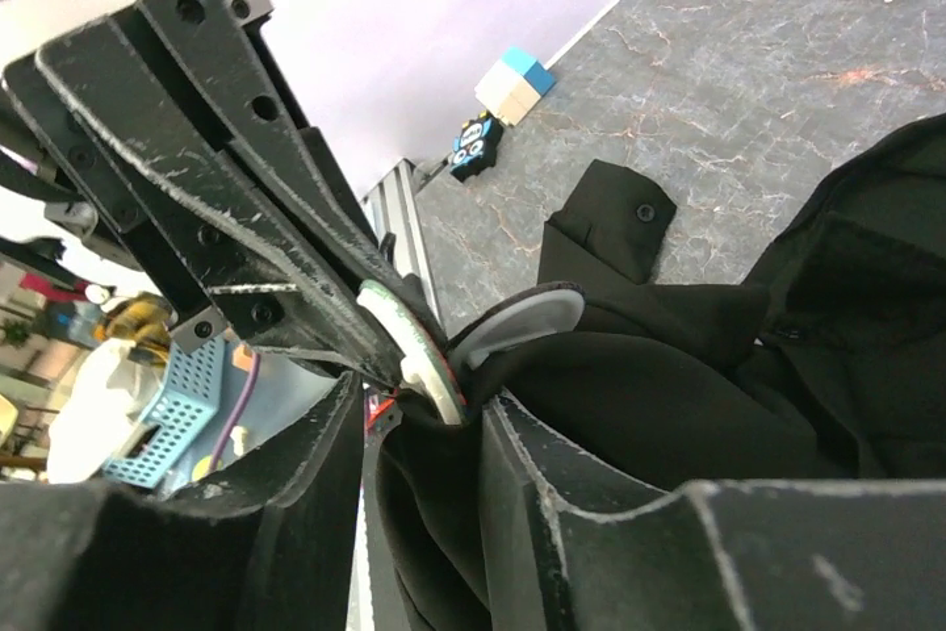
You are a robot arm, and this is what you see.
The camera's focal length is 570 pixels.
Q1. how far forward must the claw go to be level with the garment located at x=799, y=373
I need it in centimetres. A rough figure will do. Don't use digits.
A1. Five centimetres

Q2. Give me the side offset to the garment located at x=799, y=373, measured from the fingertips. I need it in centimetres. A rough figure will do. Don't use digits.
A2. Right seventeen centimetres

